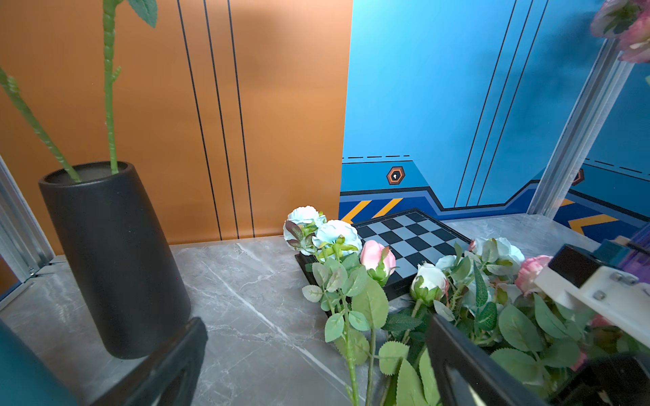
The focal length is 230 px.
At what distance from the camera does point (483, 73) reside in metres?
0.478

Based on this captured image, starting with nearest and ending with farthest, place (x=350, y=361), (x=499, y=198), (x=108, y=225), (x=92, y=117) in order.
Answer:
(x=108, y=225) → (x=350, y=361) → (x=92, y=117) → (x=499, y=198)

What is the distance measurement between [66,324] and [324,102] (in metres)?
0.512

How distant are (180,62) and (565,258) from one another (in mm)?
542

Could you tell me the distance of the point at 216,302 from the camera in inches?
13.88

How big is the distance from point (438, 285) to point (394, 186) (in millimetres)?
266

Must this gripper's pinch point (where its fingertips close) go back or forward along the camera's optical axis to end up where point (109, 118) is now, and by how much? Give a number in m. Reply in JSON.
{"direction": "forward", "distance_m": 0.099}

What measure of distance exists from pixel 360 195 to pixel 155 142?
1.400 feet

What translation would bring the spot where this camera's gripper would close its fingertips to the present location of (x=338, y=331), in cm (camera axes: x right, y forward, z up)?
(2.0, 13.9, -7.7)

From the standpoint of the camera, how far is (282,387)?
258 mm

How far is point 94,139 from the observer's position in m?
0.394

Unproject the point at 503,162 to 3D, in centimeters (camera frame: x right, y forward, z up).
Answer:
(47.6, 58.3, 8.9)

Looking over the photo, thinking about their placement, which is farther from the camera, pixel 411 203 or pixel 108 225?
pixel 411 203

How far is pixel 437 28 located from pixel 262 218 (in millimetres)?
498

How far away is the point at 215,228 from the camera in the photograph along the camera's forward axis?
50.7cm

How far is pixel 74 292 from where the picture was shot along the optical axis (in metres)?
0.364

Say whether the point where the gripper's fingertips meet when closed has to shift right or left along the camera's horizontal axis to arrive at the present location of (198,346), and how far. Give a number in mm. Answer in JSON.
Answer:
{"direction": "left", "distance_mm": 46}

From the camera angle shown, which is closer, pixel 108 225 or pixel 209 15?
pixel 108 225

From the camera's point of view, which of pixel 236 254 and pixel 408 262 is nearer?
pixel 408 262

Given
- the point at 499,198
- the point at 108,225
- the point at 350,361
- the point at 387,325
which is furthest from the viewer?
the point at 499,198

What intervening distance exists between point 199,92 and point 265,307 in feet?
1.163

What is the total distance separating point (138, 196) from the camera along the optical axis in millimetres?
240

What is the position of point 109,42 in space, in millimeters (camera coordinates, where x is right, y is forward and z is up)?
(-156, 169, 110)

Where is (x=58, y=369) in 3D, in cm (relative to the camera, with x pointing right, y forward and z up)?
(-30.6, 26.8, -18.8)

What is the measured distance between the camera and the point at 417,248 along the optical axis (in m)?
0.417

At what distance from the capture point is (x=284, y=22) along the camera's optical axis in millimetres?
376

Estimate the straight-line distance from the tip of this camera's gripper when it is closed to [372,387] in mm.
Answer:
201
